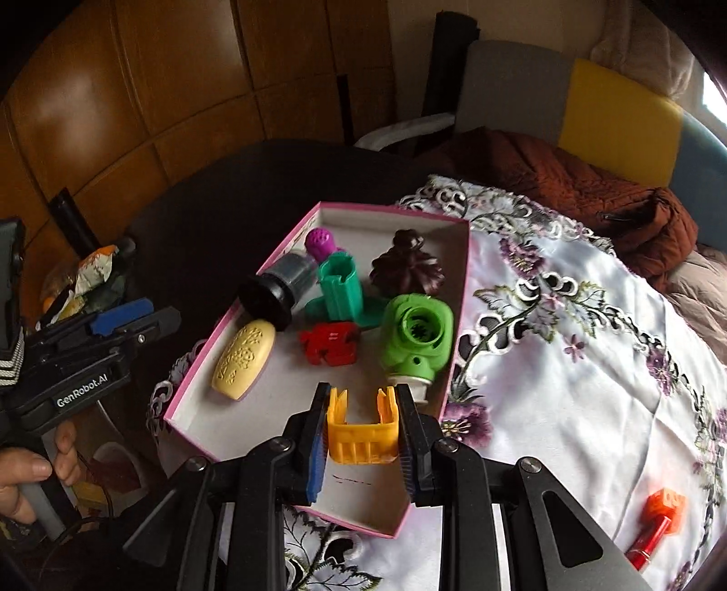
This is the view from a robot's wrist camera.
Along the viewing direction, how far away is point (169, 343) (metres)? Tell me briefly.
In this image, the depth of point (169, 343) is roughly 0.257 m.
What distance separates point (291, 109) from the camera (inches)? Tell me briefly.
The z-distance from the camera to point (291, 109) is 32.5 in.
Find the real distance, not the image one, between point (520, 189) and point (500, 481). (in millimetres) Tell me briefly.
Point (520, 189) and point (500, 481) are 588 mm apart.
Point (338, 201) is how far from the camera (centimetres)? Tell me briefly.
The distance from the camera to point (338, 201) is 38.7 cm.
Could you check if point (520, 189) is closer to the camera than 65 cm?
yes
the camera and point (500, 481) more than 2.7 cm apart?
yes
